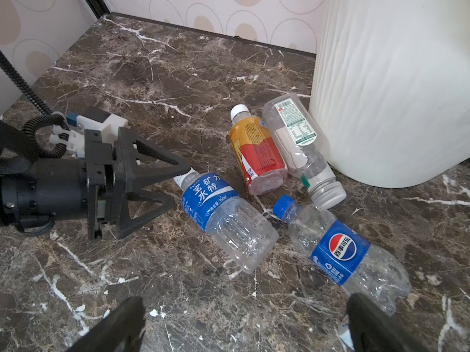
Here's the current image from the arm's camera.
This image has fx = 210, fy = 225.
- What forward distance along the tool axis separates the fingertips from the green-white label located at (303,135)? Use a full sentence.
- Along the tool axis, the green-white label located at (303,135) sits beyond the tool tip by 21.5 centimeters.
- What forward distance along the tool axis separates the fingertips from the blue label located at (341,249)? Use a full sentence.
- Along the tool axis, the blue label located at (341,249) sits beyond the tool tip by 10.6 centimeters.
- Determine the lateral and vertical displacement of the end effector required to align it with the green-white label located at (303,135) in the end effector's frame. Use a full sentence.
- Aiming the tool tip at the green-white label located at (303,135) without moving forward requires 8.0 centimeters to the right and 1.8 centimeters up.
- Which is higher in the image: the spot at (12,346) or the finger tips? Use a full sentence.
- The finger tips are higher in the image.
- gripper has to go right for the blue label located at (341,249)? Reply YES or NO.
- YES
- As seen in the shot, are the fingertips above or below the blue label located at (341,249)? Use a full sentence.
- The fingertips appear below the blue label located at (341,249) in the shot.
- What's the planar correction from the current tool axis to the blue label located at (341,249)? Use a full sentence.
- Aligning the claw with the blue label located at (341,249) in the gripper's own frame takes 10.2 centimeters to the right and 6.8 centimeters down.
